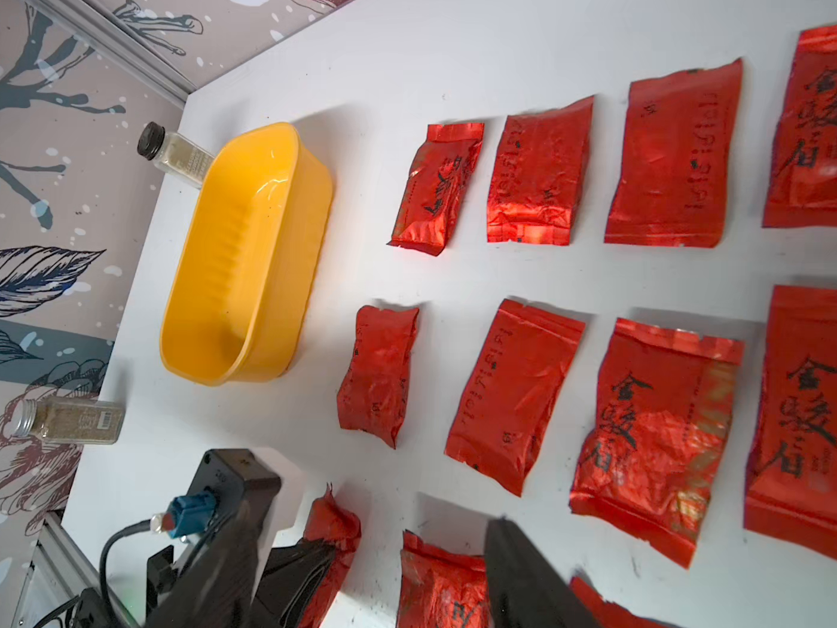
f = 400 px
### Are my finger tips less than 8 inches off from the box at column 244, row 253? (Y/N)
N

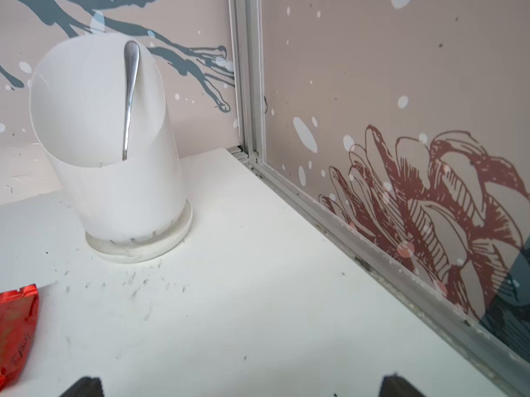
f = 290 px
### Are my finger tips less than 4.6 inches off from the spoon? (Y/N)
N

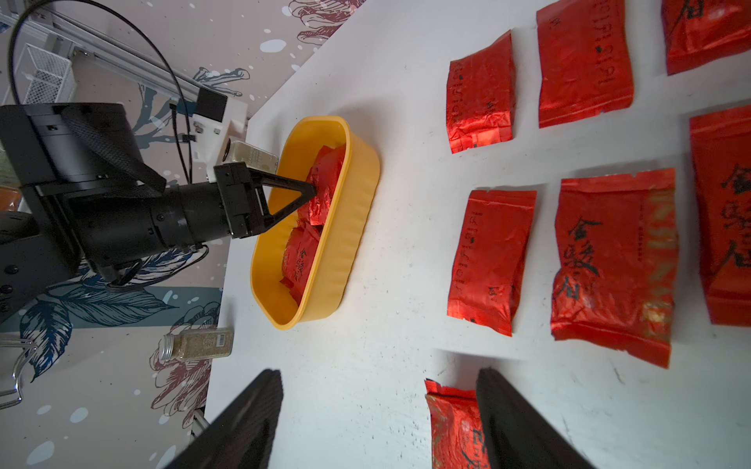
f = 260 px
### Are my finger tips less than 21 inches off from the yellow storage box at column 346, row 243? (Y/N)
Y

